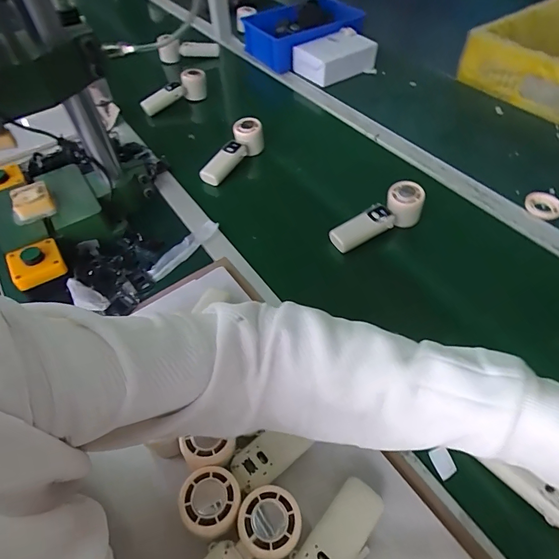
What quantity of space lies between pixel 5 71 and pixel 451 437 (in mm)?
623

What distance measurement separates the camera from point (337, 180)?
0.73m

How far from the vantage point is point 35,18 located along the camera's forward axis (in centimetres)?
52.9

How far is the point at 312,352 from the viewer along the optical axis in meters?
0.28

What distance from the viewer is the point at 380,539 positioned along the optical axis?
36.7 cm

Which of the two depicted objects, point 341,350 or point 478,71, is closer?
point 341,350

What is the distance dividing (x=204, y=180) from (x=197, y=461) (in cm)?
51.6

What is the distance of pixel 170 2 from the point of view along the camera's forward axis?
1.54 metres

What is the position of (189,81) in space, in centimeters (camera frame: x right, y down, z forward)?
(-21.3, -47.0, 90.8)

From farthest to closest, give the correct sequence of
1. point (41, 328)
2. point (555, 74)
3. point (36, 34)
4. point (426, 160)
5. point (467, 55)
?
point (467, 55) > point (555, 74) > point (426, 160) > point (36, 34) > point (41, 328)

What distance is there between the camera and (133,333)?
0.842ft

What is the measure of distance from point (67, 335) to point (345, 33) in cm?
103.6

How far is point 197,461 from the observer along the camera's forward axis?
14.67 inches

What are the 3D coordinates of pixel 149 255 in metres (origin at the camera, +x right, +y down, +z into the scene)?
(-0.213, -0.040, 0.627)

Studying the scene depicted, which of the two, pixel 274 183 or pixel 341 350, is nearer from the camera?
pixel 341 350

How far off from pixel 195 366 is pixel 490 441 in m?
0.20

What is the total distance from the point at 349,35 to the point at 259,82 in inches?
10.02

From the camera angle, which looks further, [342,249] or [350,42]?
[350,42]

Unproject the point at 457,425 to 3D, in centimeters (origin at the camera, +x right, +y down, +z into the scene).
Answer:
(11.7, 9.6, 25.1)

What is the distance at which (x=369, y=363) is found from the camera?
0.27 meters

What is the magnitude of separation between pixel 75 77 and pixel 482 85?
923 mm

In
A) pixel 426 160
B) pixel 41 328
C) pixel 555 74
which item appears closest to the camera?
pixel 41 328

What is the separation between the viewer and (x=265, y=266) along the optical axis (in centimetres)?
82.0
